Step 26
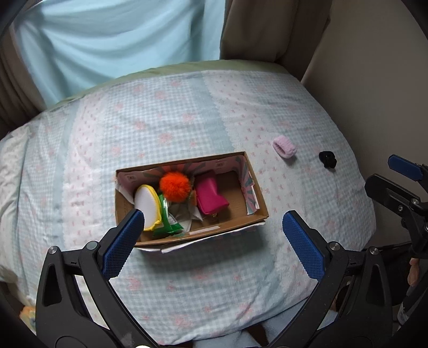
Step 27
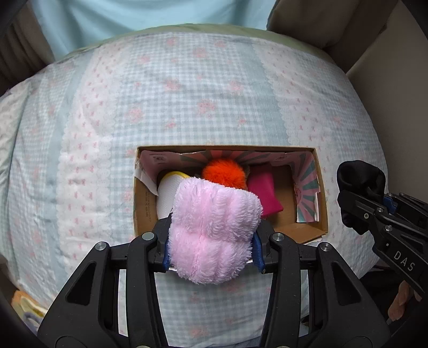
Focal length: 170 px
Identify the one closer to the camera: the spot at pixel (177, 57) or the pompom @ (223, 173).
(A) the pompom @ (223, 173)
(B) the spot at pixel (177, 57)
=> A
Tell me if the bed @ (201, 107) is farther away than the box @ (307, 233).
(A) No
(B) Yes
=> B
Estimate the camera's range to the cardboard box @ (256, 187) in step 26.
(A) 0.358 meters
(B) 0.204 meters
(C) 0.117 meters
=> A
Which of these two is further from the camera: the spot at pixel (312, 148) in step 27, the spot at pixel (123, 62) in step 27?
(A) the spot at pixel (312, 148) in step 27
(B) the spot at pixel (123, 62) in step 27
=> B
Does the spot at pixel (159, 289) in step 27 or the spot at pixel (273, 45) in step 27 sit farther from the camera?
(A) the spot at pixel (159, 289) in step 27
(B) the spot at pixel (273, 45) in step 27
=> B
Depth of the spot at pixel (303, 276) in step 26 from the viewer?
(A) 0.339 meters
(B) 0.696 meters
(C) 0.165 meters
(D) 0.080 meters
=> A
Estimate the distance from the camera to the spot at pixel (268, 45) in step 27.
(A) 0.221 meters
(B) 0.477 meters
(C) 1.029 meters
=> B
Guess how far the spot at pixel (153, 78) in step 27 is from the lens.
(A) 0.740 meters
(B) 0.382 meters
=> B
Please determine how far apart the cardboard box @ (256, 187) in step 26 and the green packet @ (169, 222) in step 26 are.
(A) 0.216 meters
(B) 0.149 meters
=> A
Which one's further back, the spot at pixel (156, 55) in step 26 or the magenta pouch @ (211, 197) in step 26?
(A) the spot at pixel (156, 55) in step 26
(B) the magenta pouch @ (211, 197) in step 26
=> A
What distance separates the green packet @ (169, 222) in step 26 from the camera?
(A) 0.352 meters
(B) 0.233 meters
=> A
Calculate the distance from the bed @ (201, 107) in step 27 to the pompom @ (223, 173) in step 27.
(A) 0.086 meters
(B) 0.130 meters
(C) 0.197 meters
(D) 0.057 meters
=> C
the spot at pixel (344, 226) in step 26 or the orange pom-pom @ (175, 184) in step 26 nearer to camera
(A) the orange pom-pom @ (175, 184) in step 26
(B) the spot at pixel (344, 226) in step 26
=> A
